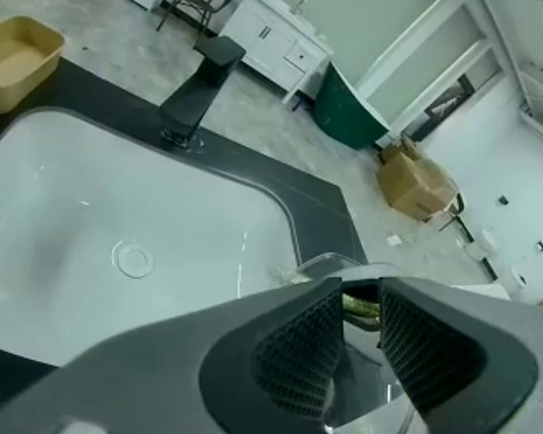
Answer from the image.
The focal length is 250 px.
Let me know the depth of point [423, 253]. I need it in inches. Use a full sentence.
From the lens, point [423, 253] is about 95.3 inches away.
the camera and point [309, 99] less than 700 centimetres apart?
yes
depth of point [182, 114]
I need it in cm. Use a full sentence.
From the viewpoint of this photo, point [182, 114] is 27.7 centimetres away.
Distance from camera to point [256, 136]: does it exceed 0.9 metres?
yes
